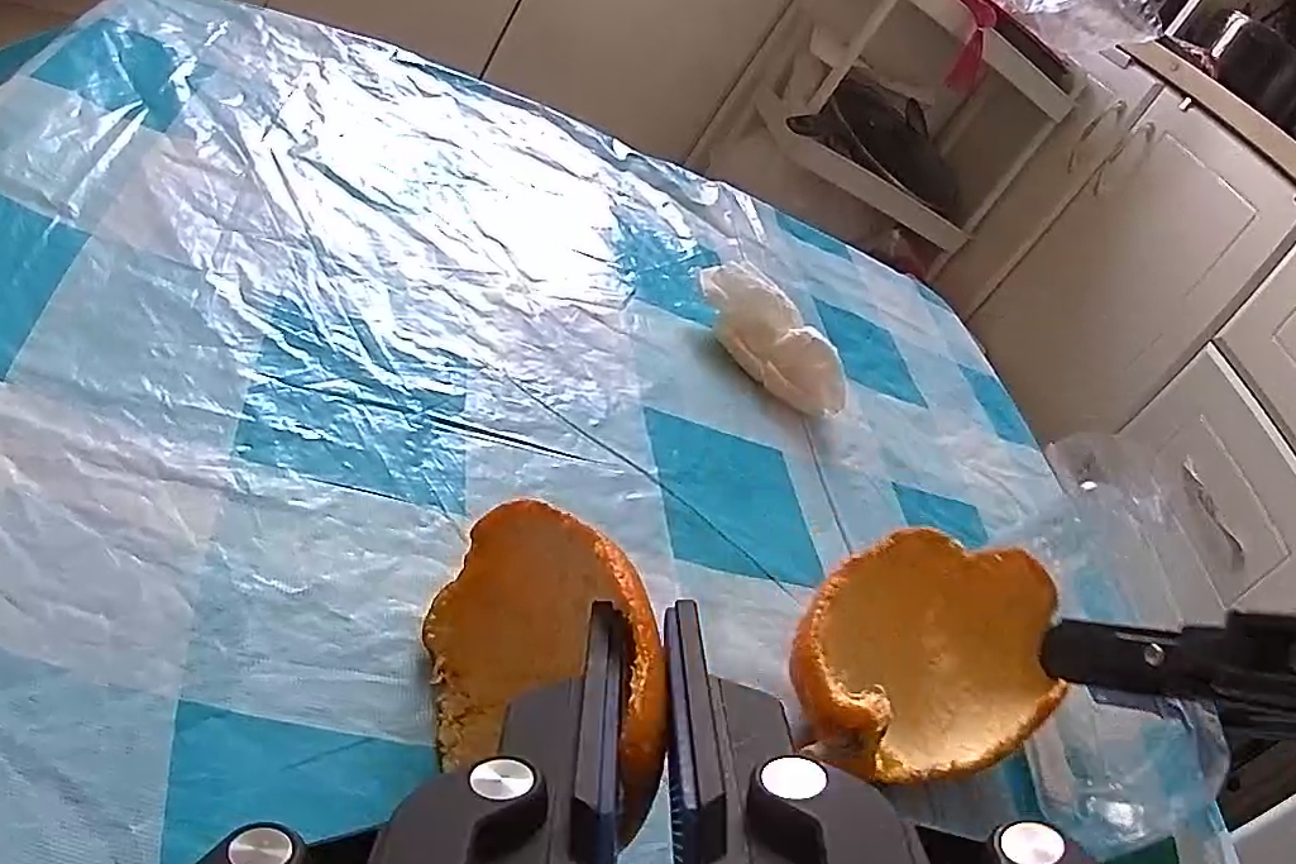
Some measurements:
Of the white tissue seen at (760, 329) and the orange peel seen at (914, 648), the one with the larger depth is the white tissue.
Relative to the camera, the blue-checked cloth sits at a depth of 11 cm.
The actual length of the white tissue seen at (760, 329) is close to 7 cm.
